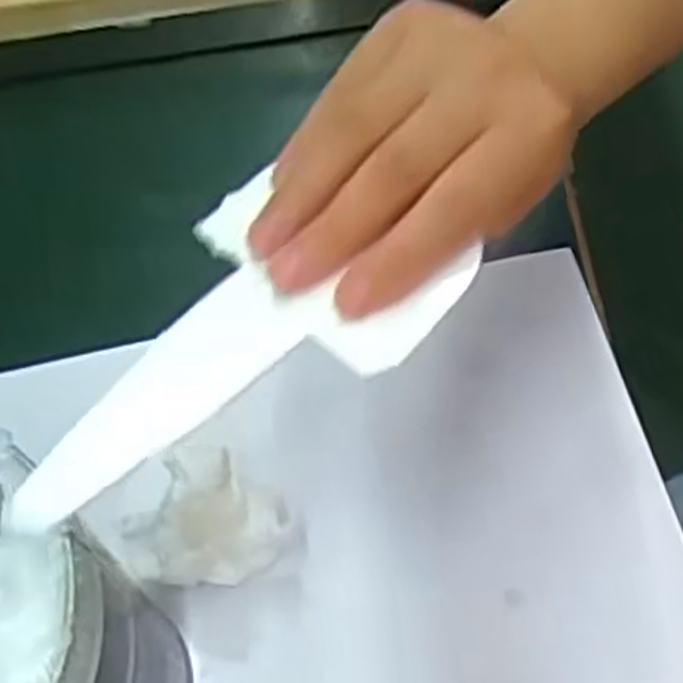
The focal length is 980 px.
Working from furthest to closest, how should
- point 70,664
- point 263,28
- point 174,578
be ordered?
point 263,28, point 174,578, point 70,664

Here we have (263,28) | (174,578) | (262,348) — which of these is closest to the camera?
(262,348)

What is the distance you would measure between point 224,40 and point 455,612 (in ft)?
1.053

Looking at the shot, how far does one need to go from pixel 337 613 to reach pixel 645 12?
0.250m

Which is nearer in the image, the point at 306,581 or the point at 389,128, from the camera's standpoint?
the point at 389,128

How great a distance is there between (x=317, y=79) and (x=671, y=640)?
34.8cm

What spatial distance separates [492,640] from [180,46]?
34.1cm

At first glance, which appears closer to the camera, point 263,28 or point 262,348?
point 262,348

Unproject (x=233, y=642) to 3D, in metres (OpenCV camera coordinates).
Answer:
(-0.037, 0.105, 0.342)

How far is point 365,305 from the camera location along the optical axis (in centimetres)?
28.5

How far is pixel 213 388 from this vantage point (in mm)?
280

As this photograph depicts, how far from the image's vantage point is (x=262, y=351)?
0.285 metres

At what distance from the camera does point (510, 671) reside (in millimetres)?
326

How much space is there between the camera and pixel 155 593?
347 mm

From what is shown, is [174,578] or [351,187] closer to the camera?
[351,187]

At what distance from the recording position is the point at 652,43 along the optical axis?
1.237 ft

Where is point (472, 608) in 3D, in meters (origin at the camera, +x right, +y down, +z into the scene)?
(0.046, 0.094, 0.340)

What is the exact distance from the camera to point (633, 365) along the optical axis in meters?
1.233

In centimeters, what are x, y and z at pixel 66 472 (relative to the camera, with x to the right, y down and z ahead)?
(-7.4, 3.6, 27.0)

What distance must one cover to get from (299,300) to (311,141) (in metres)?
0.049

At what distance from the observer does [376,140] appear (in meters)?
0.296

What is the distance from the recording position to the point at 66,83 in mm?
518
